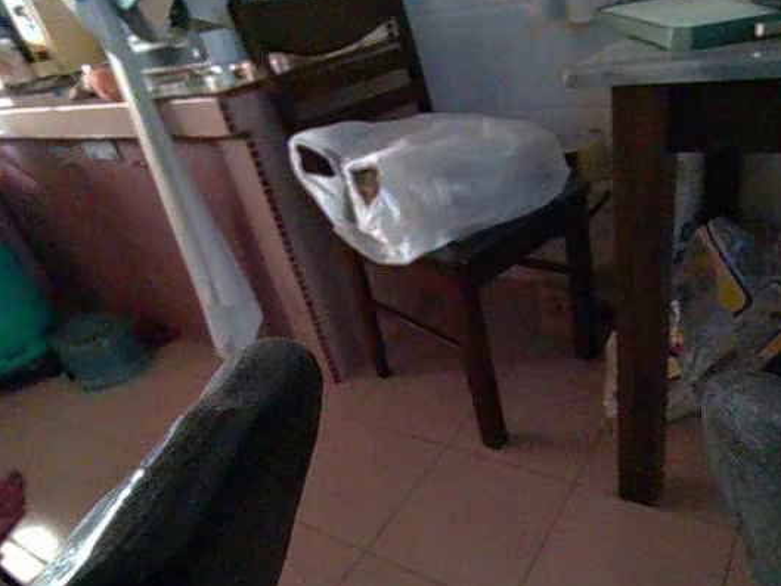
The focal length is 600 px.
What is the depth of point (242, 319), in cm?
139.6
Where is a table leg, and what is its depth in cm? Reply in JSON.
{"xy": [642, 188], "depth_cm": 70.0}
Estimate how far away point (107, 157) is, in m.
1.38
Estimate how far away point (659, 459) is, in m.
0.97
